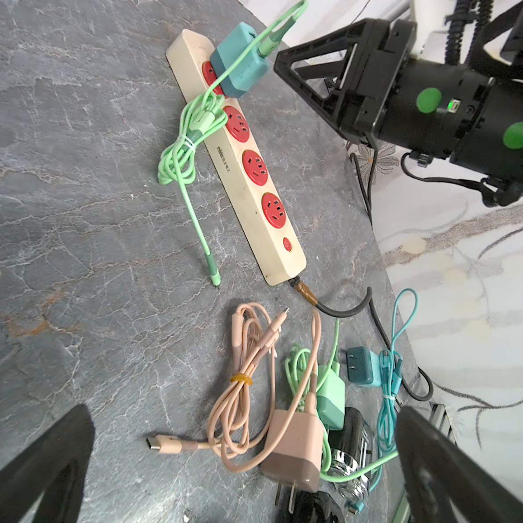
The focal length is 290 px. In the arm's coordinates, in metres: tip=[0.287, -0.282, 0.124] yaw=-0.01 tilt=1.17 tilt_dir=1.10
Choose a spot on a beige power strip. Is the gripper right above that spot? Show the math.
Beige power strip: pixel (232, 147)
Spot straight below the gripper: (102, 425)
Offset right in the picture ≈ 0.057 m
Offset up in the picture ≈ 0.216 m
Picture right, in the arm's axes = (cos(yaw), sin(yaw)) = (cos(-0.01), sin(-0.01)) = (1.000, -0.010)
Picture up, in the arm's axes = (-sin(yaw), cos(yaw)) = (0.010, 1.000)
Move = offset right × picture right + offset up × picture up = 0.057 × (1.000, -0.010) + 0.216 × (0.010, 1.000) = (0.059, 0.215) m
Target = tip + move = (0.287, -0.282) + (0.059, 0.215) = (0.346, -0.067) m
Distance to move = √(0.059² + 0.215²) = 0.223 m
Lined up (within 0.02 m)? 0.223 ≥ 0.02, so no
